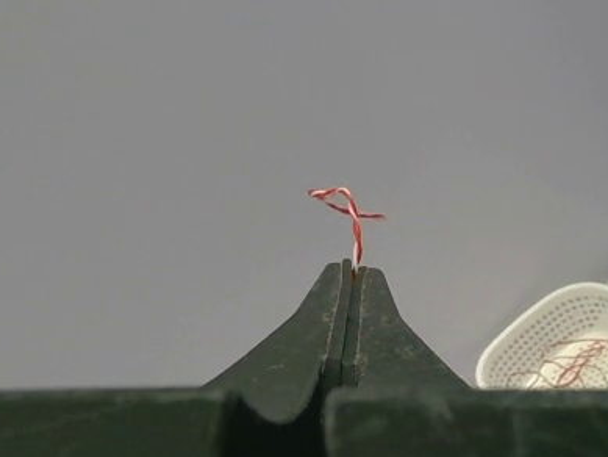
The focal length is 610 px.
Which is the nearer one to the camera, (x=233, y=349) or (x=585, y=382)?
(x=233, y=349)

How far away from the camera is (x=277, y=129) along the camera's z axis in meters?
0.71

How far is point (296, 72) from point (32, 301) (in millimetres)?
367

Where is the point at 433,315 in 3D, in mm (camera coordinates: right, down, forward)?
(184, 122, 851)

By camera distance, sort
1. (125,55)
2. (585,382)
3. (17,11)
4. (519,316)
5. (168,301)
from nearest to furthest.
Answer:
1. (17,11)
2. (125,55)
3. (168,301)
4. (585,382)
5. (519,316)

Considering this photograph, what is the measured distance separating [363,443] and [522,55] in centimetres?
88.7

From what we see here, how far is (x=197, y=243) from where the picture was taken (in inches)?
27.61

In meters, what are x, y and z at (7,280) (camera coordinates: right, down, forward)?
(-0.286, 0.050, 0.634)

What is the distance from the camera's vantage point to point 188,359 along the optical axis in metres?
0.72

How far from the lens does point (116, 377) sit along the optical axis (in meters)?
0.69

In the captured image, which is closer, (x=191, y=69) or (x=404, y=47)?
(x=191, y=69)

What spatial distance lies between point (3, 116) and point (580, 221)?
79.2 centimetres

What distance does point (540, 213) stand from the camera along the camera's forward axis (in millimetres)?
892

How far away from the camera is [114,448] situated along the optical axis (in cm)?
3.4

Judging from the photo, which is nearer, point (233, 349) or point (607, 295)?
point (233, 349)

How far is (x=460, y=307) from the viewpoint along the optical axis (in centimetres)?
86.7

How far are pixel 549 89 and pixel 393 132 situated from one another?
10.70 inches

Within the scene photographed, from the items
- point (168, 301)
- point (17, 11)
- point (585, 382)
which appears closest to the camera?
point (17, 11)

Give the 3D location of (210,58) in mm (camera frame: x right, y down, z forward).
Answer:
(-99, -182, 666)

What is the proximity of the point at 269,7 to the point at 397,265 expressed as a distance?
1.186ft

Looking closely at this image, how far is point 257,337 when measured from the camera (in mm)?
748

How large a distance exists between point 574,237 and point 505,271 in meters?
0.14

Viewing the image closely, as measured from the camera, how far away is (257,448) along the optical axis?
0.152 ft
